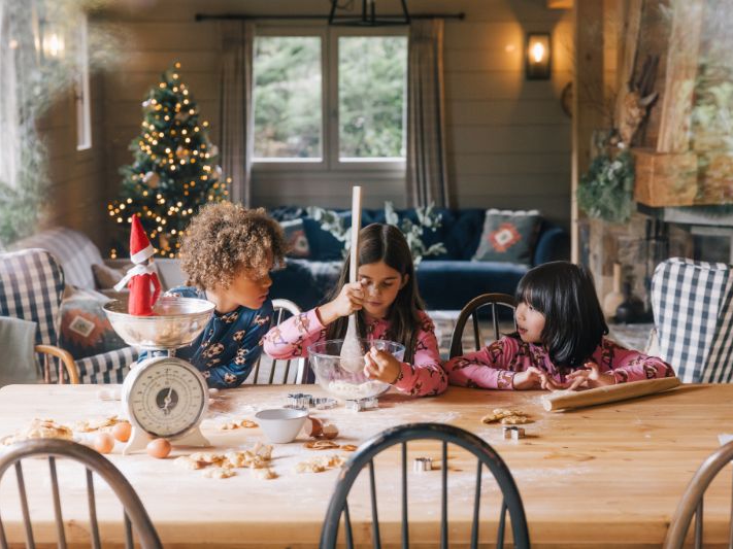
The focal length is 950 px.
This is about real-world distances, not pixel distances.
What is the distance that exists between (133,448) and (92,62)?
18.1 ft

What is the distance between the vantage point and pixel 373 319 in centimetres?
216

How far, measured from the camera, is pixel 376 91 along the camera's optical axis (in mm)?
6993

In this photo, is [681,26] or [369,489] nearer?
[369,489]

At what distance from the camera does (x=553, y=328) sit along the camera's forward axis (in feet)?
6.91

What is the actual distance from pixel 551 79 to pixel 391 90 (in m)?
1.17

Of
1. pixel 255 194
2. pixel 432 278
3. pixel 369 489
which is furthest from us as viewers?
pixel 255 194

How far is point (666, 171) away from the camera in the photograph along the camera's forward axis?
192 inches

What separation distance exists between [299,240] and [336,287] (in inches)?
161

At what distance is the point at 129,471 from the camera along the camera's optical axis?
1501 mm

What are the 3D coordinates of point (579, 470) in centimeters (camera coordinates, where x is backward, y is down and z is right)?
(-152, 31, 34)

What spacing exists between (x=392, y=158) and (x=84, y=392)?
17.3ft

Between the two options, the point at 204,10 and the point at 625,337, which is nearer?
the point at 625,337

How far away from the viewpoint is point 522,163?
704 cm

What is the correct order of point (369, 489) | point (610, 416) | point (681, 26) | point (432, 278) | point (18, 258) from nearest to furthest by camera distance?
point (369, 489) → point (610, 416) → point (18, 258) → point (681, 26) → point (432, 278)

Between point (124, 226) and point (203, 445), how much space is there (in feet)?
15.2

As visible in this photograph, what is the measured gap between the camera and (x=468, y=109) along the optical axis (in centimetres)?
698

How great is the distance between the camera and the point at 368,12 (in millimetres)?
6676

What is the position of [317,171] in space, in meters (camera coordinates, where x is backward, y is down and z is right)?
(-7.02, -0.76, -0.37)

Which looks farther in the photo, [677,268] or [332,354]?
[677,268]

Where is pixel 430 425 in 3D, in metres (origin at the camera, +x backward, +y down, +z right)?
(-1.21, 0.19, 0.08)

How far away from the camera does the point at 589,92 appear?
19.1ft

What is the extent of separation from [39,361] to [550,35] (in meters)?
4.74
